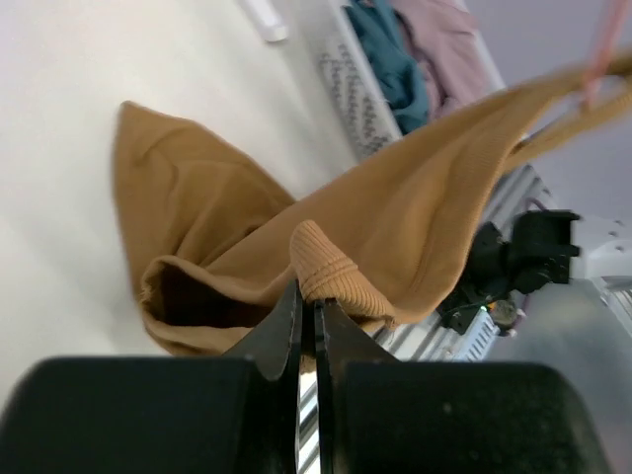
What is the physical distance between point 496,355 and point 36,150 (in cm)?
59.4

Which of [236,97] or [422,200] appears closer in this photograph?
[422,200]

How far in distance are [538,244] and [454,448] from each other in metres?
0.484

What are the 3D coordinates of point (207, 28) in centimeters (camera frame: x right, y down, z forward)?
(-13.5, -26.1, 46.9)

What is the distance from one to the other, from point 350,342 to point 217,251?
0.296 metres

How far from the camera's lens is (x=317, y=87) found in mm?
529

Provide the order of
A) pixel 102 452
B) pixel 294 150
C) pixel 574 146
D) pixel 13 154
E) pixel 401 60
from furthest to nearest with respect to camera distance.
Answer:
pixel 574 146, pixel 294 150, pixel 401 60, pixel 13 154, pixel 102 452

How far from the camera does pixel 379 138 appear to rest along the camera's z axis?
18.05 inches

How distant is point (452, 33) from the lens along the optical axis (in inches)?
18.10

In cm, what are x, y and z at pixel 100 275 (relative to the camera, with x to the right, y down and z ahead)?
(-18.9, 3.0, 33.3)

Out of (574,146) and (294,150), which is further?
(574,146)

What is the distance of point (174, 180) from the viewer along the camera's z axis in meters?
0.371

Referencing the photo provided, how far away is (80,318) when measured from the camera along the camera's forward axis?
1.037ft

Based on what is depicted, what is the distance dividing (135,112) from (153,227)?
124 millimetres

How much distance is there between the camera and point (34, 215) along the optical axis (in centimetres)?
32.2

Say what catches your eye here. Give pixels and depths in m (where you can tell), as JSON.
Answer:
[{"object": "hanger", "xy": [597, 64]}, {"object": "ribbed strap", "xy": [326, 261], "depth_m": 0.125}]

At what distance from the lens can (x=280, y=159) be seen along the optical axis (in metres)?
0.463

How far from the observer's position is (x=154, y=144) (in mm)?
380
